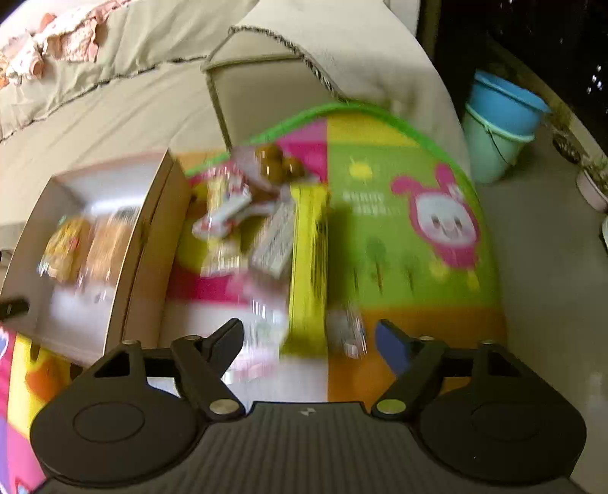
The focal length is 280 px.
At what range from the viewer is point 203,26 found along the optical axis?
59.4 cm

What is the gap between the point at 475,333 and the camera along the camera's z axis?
0.678 feet

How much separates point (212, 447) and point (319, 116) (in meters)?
0.314

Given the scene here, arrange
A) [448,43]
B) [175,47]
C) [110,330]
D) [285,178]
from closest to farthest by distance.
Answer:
[110,330] < [285,178] < [448,43] < [175,47]

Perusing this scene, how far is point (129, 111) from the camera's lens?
0.525 metres

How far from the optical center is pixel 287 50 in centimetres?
22.6

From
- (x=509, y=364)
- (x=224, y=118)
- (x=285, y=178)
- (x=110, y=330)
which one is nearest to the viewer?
(x=509, y=364)

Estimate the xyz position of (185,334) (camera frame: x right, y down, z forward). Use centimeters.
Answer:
(-10.3, 6.5, 21.5)

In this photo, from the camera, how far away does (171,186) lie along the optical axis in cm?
24.4

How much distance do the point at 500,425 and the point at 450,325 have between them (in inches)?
7.26

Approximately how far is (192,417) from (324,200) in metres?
0.193

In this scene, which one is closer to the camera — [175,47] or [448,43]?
[448,43]

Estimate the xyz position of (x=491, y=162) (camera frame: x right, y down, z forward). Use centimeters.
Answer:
(70.0, -36.1, 87.6)

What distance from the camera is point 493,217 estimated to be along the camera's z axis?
3.022 ft

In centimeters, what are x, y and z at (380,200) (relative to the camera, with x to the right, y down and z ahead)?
(7.3, -5.7, 27.3)

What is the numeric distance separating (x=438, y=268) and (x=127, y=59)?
1082 mm

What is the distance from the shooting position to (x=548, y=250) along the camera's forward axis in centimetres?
84.6

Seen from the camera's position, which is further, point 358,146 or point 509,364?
point 358,146

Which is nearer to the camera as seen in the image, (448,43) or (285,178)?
(285,178)

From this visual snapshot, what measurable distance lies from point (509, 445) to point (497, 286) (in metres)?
0.258

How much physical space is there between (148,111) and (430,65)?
1.932 feet

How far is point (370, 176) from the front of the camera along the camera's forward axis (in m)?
0.291

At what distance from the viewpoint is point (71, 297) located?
22.3cm
